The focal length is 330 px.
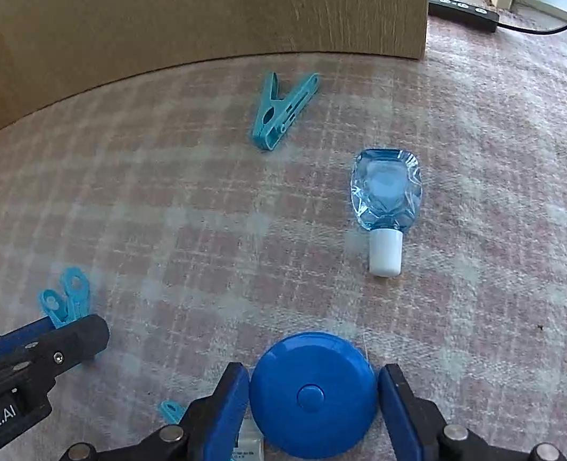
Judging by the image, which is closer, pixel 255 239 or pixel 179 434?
pixel 179 434

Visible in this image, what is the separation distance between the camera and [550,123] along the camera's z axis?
14.5 cm

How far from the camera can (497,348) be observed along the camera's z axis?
110 mm

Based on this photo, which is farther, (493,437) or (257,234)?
(257,234)

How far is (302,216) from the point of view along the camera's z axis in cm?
15.6

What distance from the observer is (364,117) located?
0.173 metres

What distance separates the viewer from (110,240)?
18.4cm

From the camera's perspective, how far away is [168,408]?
0.420 feet

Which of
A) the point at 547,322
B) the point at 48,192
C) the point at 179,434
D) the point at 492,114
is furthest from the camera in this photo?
the point at 48,192

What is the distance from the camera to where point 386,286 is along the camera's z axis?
0.134 metres

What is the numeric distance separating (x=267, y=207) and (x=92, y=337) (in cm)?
11.2

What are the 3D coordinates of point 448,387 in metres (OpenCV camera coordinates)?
(0.067, 0.062, 0.110)

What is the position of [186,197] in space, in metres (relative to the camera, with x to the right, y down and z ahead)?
(-0.054, -0.020, 0.179)

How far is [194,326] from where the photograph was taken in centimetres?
14.8

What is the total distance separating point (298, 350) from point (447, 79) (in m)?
0.182

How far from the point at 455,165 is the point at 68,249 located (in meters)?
0.242

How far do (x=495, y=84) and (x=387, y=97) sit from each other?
0.077 m

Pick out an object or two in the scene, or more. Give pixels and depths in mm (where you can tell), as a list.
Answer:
- tan wooden board [206, 0]
- little bottle [385, 197]: 134 mm
- tabletop [498, 250]: 127 mm
- round case [313, 402]: 105 mm
